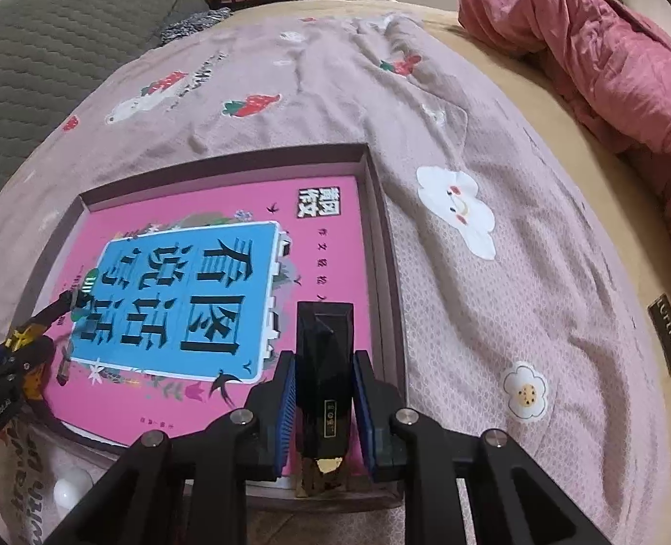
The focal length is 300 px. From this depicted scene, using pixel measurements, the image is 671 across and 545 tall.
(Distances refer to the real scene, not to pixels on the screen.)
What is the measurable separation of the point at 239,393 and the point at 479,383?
13.3 cm

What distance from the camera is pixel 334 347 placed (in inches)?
4.18

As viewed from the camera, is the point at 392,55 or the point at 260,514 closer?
the point at 260,514

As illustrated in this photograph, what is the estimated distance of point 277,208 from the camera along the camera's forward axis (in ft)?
0.707

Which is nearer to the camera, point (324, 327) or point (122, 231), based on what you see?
point (324, 327)

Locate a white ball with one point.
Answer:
[70,487]

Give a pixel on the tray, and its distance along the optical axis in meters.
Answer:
(384, 255), 0.161 meters

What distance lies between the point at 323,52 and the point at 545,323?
0.478 m

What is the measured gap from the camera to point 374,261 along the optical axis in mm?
174

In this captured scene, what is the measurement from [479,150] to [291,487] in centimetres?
30.2

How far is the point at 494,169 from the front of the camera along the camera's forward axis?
0.760ft

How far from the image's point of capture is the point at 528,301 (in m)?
0.172

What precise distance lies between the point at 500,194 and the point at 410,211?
0.098m

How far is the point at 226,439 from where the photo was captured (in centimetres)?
6.2

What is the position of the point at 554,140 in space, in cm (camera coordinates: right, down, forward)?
(31.2, -19.1, 30.3)

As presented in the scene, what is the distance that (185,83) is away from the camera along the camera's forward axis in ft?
1.253

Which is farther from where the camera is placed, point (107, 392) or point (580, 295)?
point (580, 295)

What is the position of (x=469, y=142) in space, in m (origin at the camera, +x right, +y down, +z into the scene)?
(0.137, -0.134, 0.259)

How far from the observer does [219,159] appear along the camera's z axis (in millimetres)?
217
